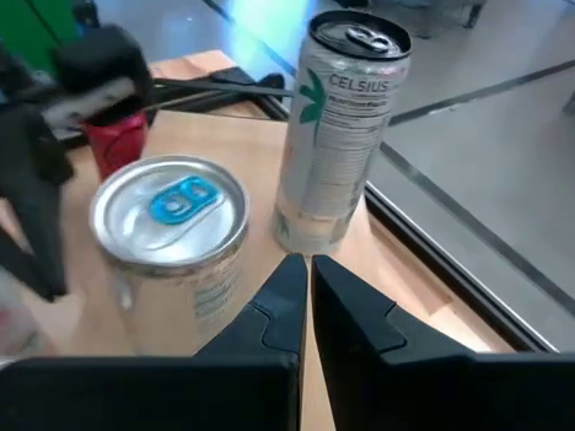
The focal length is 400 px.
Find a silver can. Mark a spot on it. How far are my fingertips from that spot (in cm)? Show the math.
Where the fingertips would meet: pixel (315, 273), depth ≈ 10.9 cm
Silver can: pixel (355, 62), depth ≈ 18.2 cm
Forward = object depth - fingertip depth = 18.2 - 10.9 = 7.3 cm
Right of the fingertips ≈ 2.5 cm
Down from the fingertips ≈ -8.4 cm
Distance = √(forward² + right² + down²) = √(7.3² + 2.5² + (-8.4)²) = 11.4 cm
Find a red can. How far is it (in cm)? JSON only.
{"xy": [117, 140], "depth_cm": 42.4}
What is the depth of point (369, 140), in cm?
21.4
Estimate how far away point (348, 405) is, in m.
0.073
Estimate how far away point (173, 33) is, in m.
2.514
